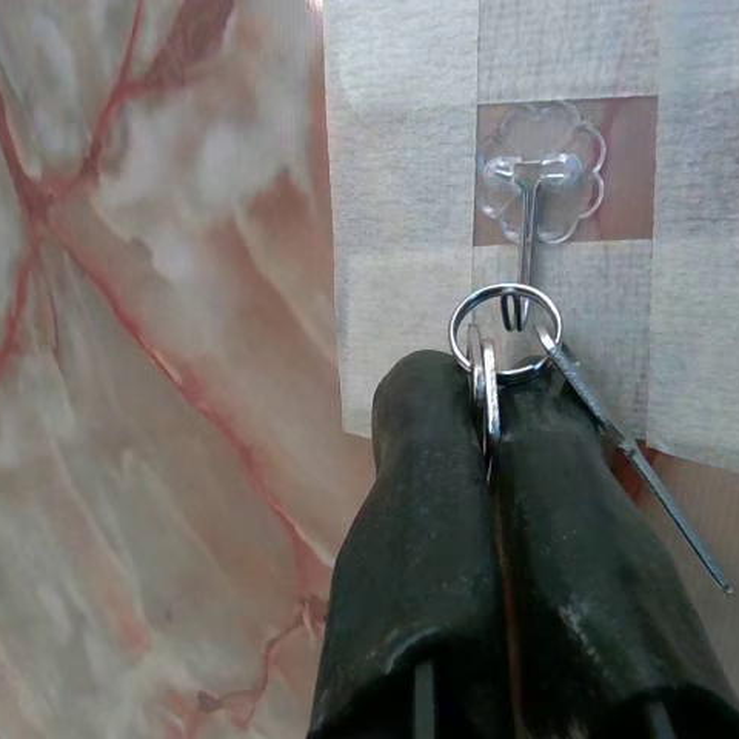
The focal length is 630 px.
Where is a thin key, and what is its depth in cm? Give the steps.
Location: (567, 362)
Edge pixels: (538, 326), (733, 590)
Size in the image = sqrt((733 - 538)^2 + (590 - 326)^2) = 328 px
Physical size ≈ 5.5 cm
Distance from the camera = focal length * physical size / size in the image = 630 * 5.5 / 328 = 10.6 cm
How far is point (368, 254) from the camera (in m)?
0.126
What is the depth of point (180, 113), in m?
0.145
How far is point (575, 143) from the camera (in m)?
0.099
